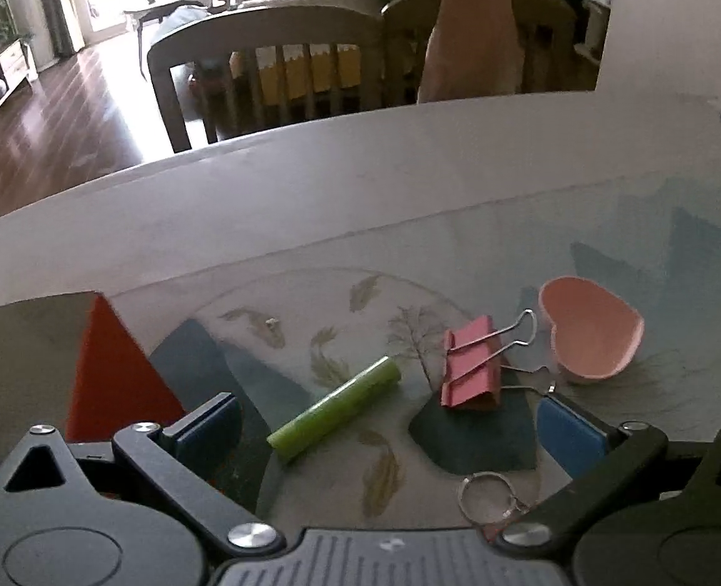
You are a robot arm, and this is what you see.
camera to the green tube distance pls Around 9.6 inches
Where in the image do you see the pink clip, and how far from the camera (in inches)? (471, 363), 9.9 inches
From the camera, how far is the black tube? Not found
Which is farther out, the surface at (366, 253) or the pink heart dish? The surface at (366, 253)
Not the pixel distance, the real one: how far is the table at (458, 194) from the surface at (715, 106)? Around 20.3 inches
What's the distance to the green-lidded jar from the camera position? No green-lidded jar in view
